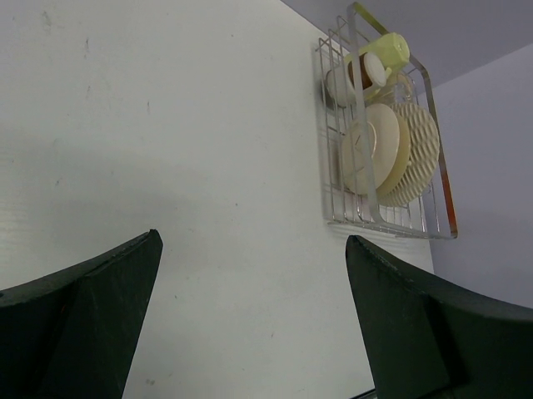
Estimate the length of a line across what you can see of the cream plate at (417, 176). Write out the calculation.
Actual size ~ 15.6 cm
Opposite edges: (406, 203), (418, 105)
Size in the image = sqrt((418 - 406)**2 + (203 - 105)**2) = 99 px
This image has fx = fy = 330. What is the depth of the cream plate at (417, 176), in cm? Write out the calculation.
Distance from the camera = focal length * actual size / size in the image = 330 * 15.6 / 99 = 52.0 cm
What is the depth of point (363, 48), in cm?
61.2
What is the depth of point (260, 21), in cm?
55.3
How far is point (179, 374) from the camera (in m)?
0.338
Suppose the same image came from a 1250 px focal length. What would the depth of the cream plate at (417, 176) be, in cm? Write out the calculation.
Distance from the camera = focal length * actual size / size in the image = 1250 * 15.6 / 99 = 197.0 cm
